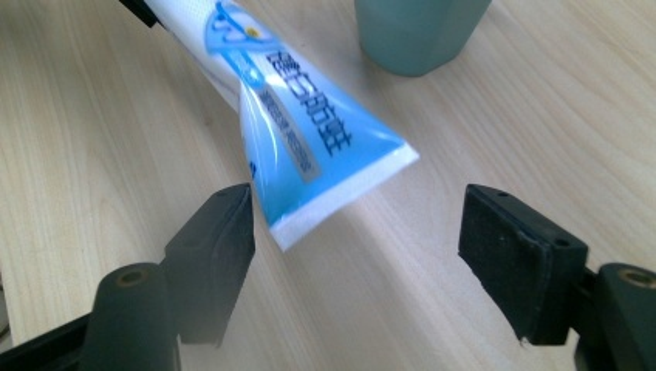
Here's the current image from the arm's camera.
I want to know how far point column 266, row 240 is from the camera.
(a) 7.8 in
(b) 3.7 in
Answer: a
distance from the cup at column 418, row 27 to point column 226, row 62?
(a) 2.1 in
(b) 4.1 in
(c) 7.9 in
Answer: b
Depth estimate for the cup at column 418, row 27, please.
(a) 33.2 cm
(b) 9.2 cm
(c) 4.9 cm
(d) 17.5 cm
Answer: d
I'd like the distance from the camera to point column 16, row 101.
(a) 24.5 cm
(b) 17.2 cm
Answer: a
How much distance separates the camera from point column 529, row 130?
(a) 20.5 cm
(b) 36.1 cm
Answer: a
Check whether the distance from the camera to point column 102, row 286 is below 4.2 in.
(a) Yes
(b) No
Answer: a
